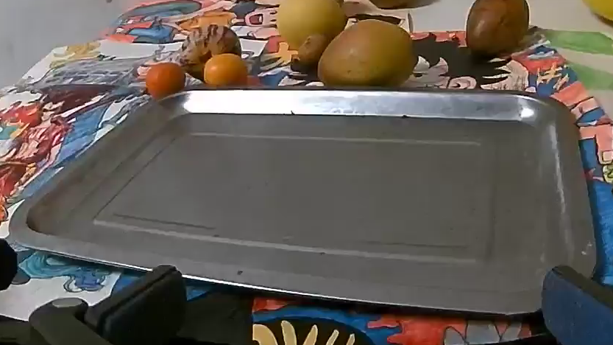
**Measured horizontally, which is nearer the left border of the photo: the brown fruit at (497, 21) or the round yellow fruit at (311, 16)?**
The round yellow fruit.

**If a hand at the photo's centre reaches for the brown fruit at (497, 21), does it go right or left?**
Right.

